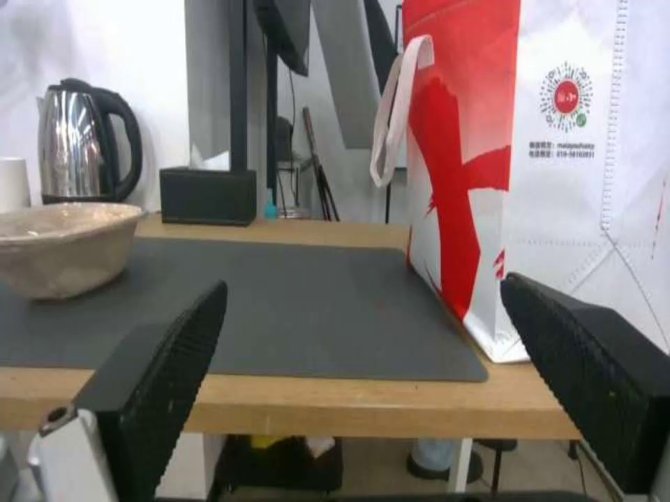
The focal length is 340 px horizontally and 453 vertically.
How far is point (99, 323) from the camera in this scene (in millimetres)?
363

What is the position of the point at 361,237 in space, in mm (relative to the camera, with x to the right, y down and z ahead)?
(60, -26, 788)

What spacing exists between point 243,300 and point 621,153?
412 mm

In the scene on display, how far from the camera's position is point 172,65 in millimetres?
845

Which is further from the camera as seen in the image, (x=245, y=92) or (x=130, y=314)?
(x=245, y=92)

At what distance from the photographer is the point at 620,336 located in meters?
0.080

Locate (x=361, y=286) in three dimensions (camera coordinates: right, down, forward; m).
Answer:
(0.037, 0.037, 0.502)

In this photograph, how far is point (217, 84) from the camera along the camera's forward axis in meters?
1.021

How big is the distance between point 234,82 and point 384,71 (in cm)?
105.9

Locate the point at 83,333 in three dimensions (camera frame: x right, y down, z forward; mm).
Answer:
(-257, 62, 344)

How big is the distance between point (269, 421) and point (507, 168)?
0.857 ft

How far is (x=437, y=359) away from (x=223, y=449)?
3.869 feet

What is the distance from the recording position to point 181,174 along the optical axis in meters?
0.777

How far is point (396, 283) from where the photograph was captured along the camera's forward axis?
52.2 centimetres

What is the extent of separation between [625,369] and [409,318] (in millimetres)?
341

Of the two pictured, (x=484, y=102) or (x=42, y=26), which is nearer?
(x=484, y=102)

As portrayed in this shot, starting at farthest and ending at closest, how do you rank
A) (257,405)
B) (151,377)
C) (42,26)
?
(42,26) → (257,405) → (151,377)

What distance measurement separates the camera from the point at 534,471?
1439 millimetres

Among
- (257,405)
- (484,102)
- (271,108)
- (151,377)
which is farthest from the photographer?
(271,108)

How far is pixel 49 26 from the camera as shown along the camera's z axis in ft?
2.698

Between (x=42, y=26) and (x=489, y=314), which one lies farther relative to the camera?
(x=42, y=26)

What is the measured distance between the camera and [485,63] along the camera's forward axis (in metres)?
0.307

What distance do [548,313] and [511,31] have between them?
0.873ft
